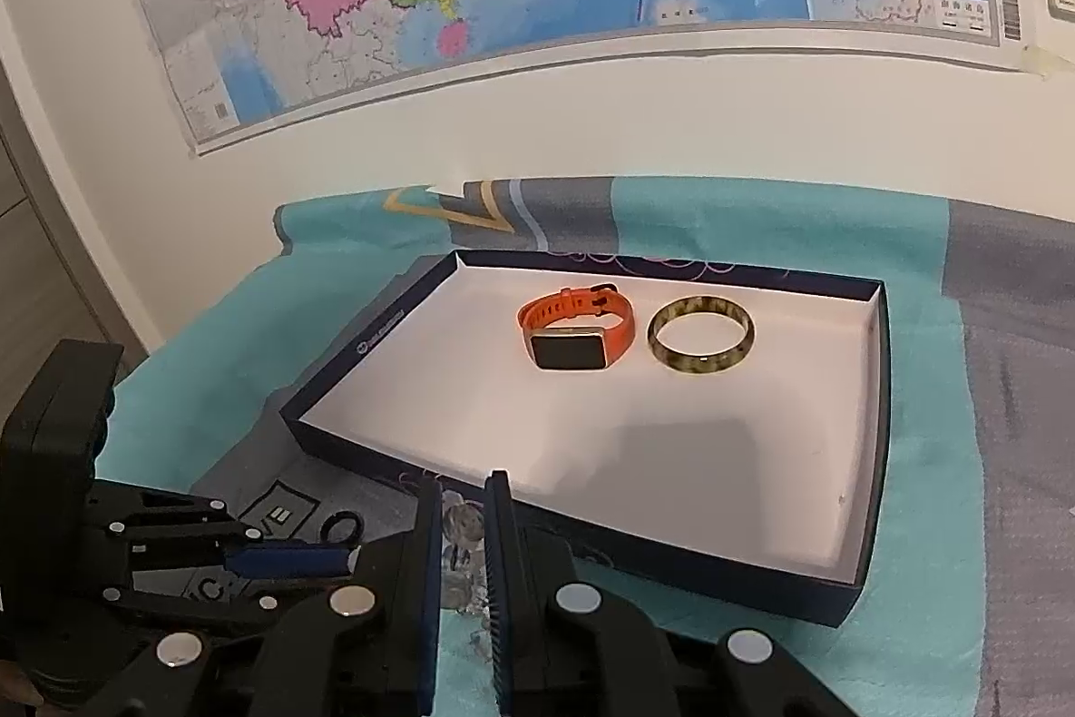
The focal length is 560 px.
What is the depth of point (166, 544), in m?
0.21
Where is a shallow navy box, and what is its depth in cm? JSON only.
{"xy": [739, 484], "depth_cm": 21.4}
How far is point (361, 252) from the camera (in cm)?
57.1
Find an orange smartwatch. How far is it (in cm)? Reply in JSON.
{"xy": [569, 348], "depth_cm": 29.9}
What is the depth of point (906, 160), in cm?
26.0
